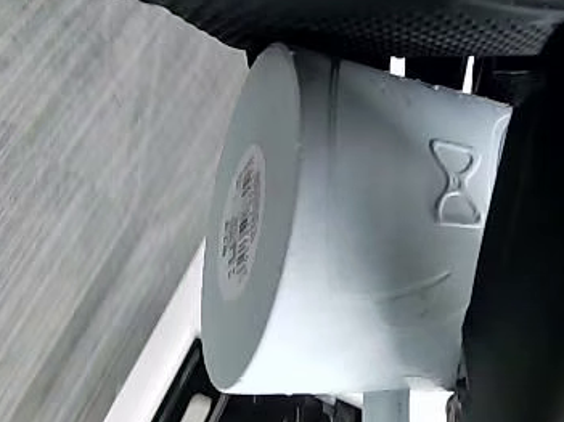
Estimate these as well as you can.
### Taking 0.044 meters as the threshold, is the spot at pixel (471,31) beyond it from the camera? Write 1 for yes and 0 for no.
1

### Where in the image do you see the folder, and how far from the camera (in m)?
I can't find the folder in this picture.

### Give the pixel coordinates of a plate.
I can't spot any plate.

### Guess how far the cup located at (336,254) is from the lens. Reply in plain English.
Depth: 0.07 meters.

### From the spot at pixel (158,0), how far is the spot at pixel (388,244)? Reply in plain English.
Around 0.05 meters.

